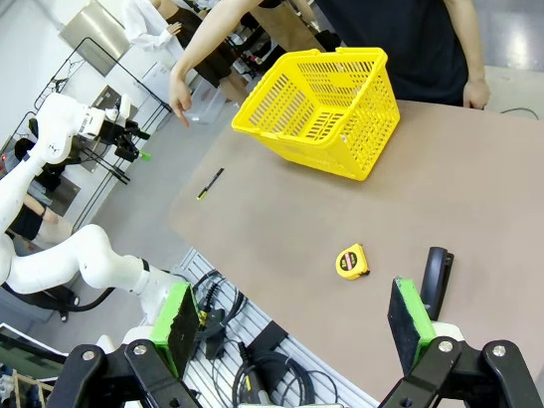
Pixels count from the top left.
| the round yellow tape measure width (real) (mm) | 59 |
